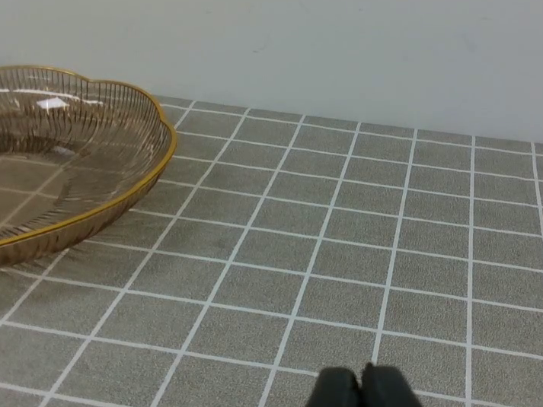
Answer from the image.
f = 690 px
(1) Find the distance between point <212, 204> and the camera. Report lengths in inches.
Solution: 18.5 in
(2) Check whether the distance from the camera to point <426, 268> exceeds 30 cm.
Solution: yes
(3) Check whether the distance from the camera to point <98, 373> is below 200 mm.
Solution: no
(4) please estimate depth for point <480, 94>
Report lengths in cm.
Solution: 54.6 cm
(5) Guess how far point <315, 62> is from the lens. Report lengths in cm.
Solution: 56.5 cm
